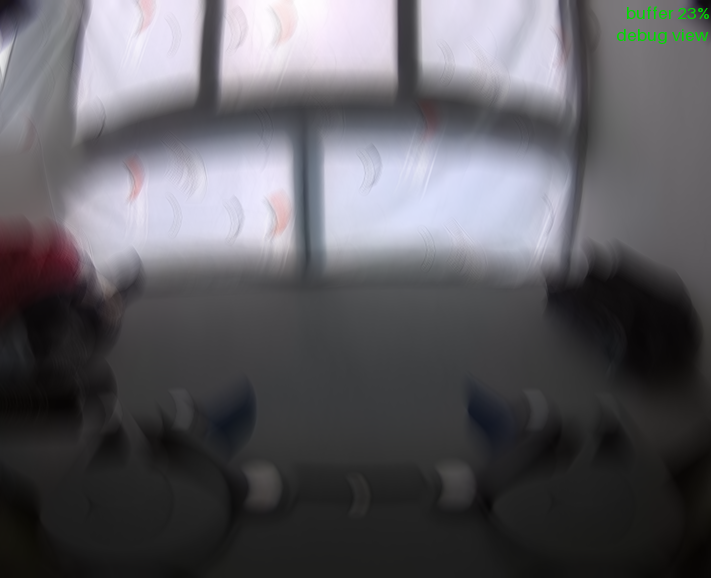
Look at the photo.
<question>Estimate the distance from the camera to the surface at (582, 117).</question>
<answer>~29.7 inches</answer>
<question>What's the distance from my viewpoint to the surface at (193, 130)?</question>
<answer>~28.7 inches</answer>
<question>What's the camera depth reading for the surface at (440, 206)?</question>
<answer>~35.8 inches</answer>
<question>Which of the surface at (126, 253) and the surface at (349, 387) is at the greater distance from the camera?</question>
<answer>The surface at (126, 253)</answer>
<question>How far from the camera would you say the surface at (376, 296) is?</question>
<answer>~31.8 inches</answer>
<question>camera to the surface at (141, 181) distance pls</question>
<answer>~30.6 inches</answer>
